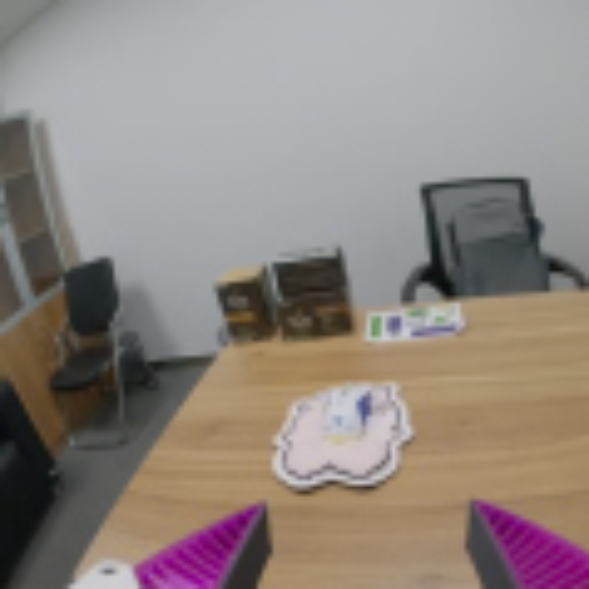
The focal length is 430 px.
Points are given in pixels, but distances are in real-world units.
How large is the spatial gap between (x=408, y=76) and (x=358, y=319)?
133.5cm

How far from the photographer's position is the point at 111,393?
8.389 feet

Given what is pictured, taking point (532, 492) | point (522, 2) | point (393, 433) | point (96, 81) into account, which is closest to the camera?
point (532, 492)

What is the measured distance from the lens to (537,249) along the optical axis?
1317 mm

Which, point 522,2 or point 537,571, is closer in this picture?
point 537,571

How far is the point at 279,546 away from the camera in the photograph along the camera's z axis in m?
0.436

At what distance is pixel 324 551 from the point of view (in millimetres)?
414

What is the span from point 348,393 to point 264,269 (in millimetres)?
408

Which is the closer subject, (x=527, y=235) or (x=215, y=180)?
(x=527, y=235)

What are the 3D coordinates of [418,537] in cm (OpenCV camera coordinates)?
(12.7, 26.0, 40.0)

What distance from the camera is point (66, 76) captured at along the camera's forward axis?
2.089 m

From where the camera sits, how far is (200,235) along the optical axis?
2.280 metres

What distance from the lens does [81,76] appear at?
2.069 metres

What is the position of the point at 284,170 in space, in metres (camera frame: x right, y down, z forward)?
(-0.059, -0.598, 2.038)

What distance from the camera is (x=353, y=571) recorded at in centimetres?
38.0

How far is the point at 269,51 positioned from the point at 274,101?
0.839 feet

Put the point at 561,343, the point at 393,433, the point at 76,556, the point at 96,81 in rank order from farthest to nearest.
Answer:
the point at 96,81
the point at 76,556
the point at 561,343
the point at 393,433

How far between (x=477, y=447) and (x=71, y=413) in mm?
2356

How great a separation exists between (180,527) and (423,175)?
177.5 centimetres

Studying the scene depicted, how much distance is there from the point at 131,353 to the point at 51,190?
1145 mm

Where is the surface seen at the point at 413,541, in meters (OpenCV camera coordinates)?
(0.121, 0.263, 0.396)

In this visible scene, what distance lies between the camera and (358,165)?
1.935 meters

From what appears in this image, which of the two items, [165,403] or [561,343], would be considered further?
[165,403]
